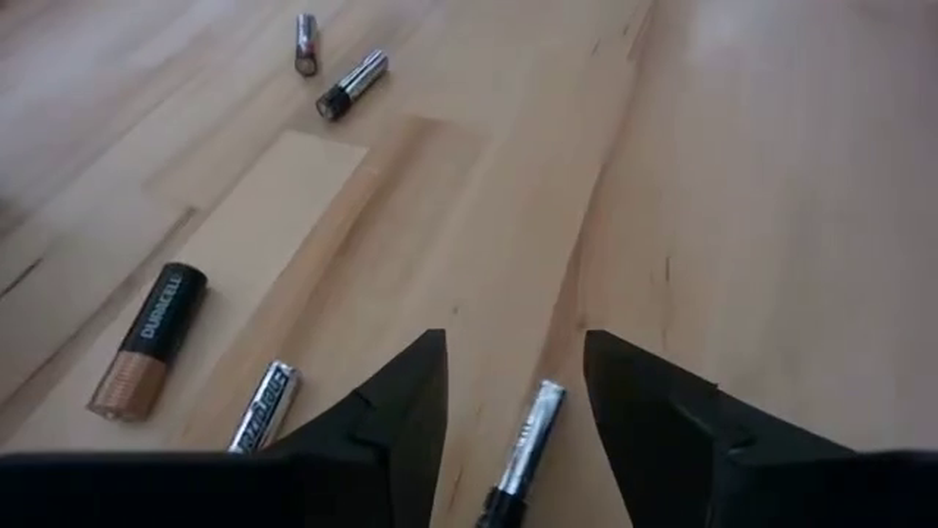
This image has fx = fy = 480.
The dark-and-copper battery seen at (128, 389) sits, compared with the silvery battery seen at (274, 393), to the left in the photo.
The vertical direction in the image that takes the gripper away from the silvery battery seen at (274, 393) is up.
